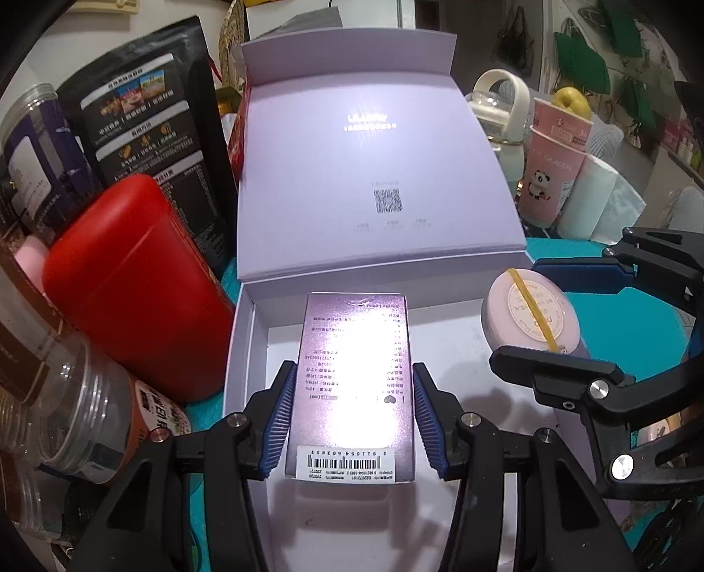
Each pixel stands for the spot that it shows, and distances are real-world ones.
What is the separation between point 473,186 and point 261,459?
8.70 inches

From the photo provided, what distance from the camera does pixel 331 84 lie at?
0.679 ft

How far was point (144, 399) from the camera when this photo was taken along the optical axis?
11.3 centimetres

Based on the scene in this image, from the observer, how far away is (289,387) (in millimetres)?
103

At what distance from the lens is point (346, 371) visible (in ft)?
0.364

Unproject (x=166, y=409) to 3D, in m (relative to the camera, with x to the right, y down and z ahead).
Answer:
(-0.117, 0.071, 0.132)

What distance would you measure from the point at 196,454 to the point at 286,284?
132 millimetres

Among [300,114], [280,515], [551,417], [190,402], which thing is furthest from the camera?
[300,114]

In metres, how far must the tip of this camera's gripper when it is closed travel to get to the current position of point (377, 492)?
0.086

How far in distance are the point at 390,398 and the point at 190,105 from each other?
0.248m

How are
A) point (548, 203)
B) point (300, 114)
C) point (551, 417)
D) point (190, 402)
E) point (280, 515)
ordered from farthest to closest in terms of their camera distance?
point (548, 203) > point (300, 114) > point (190, 402) > point (551, 417) > point (280, 515)

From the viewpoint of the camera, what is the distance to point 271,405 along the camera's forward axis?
0.280 feet

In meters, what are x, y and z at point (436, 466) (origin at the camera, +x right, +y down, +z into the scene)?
(0.027, 0.052, 0.068)

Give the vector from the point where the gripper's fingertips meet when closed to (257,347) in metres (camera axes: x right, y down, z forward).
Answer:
(-0.066, 0.001, 0.051)

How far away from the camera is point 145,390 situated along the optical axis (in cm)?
12.3

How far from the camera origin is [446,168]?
189 mm

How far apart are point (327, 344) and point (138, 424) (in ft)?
0.373

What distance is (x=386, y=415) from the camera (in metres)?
0.099

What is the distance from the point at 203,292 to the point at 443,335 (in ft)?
0.576

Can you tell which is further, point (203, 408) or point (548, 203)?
point (548, 203)

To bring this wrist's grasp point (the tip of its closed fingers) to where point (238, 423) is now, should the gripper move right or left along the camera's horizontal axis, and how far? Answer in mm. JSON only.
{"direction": "left", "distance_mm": 35}

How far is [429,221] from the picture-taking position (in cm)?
18.2

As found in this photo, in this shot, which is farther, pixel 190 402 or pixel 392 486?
pixel 190 402

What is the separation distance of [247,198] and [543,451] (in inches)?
8.74

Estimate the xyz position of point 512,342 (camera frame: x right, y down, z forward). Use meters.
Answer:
(0.067, 0.018, 0.096)

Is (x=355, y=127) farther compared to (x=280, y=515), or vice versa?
(x=355, y=127)

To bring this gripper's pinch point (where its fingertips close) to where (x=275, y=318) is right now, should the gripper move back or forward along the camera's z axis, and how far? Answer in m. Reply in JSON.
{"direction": "forward", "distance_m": 0.075}
